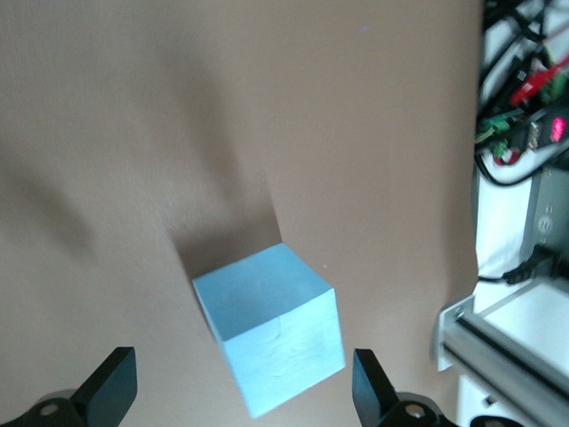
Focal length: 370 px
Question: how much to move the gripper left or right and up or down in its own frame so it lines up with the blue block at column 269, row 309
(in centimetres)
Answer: right 1.1 and up 2.1

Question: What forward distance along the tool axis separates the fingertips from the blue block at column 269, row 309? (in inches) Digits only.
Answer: 0.8

